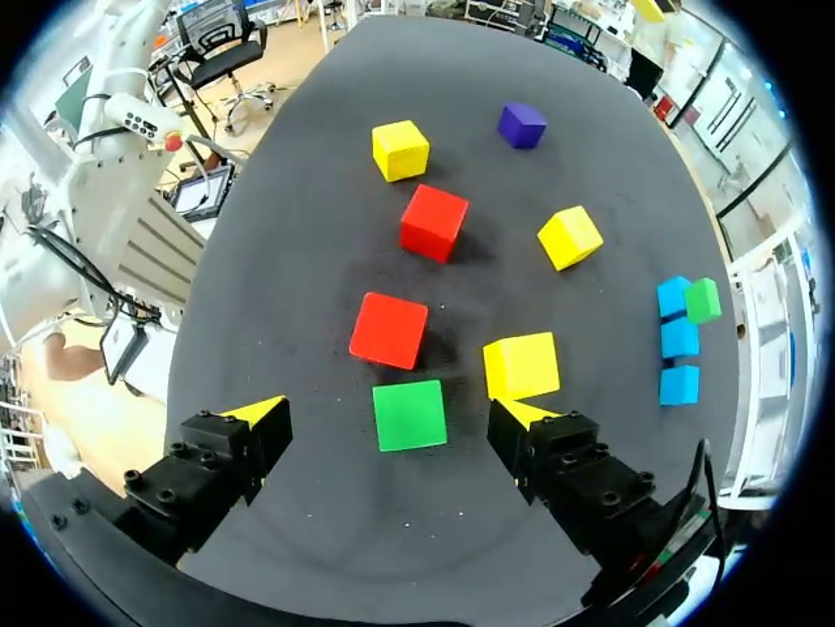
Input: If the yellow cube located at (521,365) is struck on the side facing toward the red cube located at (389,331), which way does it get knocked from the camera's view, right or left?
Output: right
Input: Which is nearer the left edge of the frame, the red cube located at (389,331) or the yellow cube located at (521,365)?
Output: the red cube
